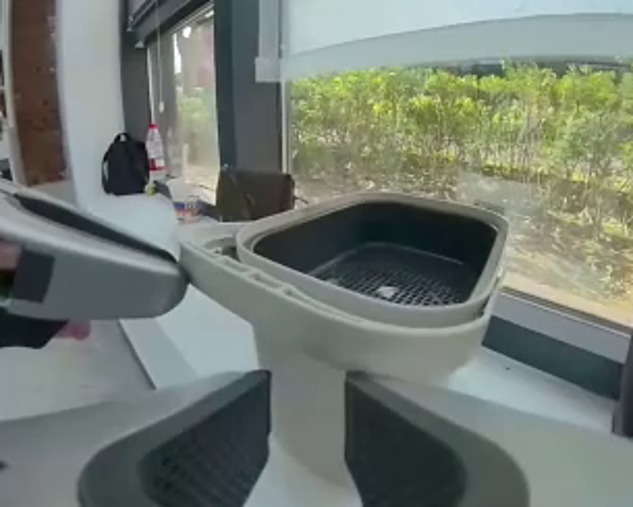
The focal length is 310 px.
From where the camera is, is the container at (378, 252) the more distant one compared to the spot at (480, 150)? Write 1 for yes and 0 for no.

0

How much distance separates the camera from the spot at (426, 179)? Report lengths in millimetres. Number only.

498

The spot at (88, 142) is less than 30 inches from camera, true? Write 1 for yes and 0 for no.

0

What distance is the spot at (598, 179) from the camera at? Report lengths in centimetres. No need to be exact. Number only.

32

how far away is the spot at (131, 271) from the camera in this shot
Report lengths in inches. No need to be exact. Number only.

4

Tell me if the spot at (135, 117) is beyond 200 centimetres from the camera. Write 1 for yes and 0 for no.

0

